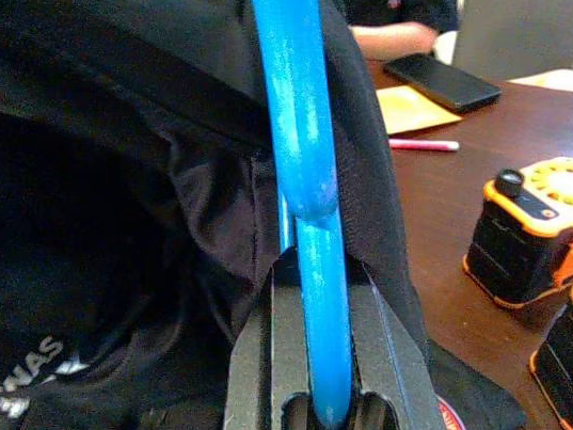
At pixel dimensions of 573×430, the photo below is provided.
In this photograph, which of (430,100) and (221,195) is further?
(430,100)

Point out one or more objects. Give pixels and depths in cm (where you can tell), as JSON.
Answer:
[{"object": "phone", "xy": [443, 81]}, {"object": "pink pen", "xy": [424, 144], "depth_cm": 51.4}]

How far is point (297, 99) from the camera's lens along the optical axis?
6.1 centimetres

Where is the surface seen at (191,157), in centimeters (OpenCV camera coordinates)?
(-2.8, -1.7, 12.8)

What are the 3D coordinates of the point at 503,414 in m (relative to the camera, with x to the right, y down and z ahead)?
(0.138, 0.127, 0.282)

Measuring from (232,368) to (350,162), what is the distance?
55 millimetres

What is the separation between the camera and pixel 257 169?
12.6 cm

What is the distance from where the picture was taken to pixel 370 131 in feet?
0.339

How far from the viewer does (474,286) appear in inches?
14.30

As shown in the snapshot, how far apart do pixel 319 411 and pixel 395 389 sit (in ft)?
0.039

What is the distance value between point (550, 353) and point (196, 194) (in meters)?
0.257

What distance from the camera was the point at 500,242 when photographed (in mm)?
321

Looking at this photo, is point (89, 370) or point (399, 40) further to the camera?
point (399, 40)

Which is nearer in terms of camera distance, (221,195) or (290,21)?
(290,21)

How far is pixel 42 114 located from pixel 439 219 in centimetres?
38.6

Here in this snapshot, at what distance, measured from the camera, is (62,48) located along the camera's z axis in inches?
3.55

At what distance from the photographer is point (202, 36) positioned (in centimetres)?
10.4

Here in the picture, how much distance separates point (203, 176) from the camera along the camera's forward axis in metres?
0.133
